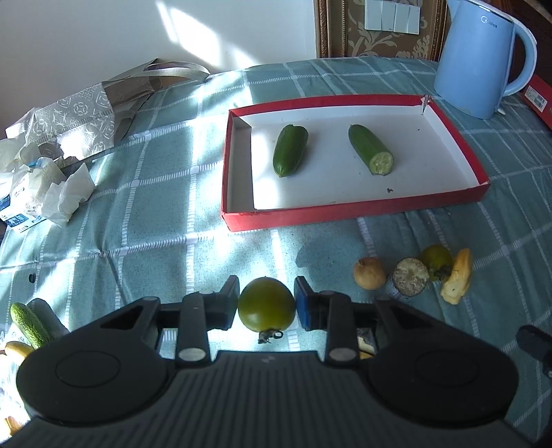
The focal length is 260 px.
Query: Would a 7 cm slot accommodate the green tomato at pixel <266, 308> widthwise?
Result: yes
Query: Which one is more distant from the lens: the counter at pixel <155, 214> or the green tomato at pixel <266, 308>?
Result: The counter is the more distant one.
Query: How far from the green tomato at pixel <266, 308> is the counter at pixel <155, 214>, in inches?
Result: Around 8.6 in.
